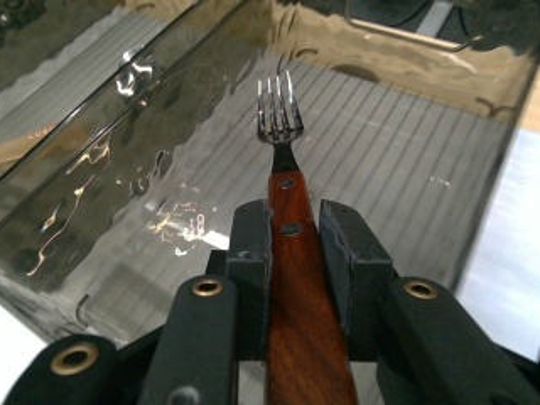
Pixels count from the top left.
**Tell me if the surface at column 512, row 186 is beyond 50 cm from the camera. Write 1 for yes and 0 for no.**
0

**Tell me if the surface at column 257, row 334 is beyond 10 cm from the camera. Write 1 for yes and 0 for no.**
0

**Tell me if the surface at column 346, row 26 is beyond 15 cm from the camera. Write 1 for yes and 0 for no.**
1

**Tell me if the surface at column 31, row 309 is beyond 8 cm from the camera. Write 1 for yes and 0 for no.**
1

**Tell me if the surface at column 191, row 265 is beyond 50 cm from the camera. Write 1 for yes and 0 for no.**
0

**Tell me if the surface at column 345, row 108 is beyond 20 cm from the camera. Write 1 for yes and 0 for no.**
1

